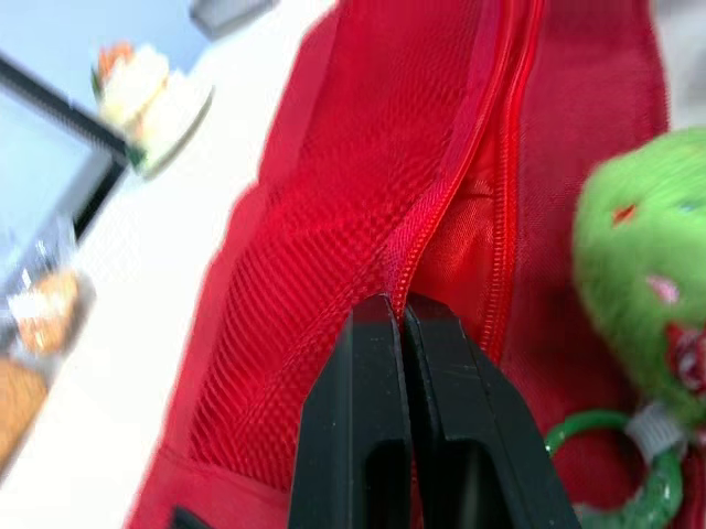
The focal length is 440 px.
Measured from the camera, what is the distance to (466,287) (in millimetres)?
109

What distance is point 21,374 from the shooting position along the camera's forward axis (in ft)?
0.97

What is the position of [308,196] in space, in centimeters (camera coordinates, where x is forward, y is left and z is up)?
(16.5, 1.8, 2.7)

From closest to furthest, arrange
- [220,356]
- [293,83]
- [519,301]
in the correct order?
1. [519,301]
2. [220,356]
3. [293,83]

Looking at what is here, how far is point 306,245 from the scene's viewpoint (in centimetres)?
14.3

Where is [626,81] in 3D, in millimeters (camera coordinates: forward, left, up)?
(124, -78, 54)

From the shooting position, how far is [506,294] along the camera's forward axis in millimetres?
105

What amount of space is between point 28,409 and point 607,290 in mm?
358

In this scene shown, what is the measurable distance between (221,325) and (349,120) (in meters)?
0.10

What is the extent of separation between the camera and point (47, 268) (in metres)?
0.35

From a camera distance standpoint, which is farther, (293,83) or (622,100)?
(293,83)

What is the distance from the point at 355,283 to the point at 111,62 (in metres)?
0.38

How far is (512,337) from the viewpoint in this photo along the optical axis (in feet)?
0.33

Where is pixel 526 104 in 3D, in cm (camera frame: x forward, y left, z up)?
(12.7, -5.0, 4.8)

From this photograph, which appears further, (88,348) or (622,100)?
(88,348)

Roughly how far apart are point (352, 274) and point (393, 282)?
0.03 meters

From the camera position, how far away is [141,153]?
0.43 metres

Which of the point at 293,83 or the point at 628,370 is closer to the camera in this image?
the point at 628,370

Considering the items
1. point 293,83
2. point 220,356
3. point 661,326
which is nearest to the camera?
point 661,326

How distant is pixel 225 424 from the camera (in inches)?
5.25

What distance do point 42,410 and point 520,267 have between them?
34.6cm

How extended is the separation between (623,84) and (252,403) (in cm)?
14.3

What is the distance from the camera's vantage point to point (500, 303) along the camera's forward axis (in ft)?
0.34
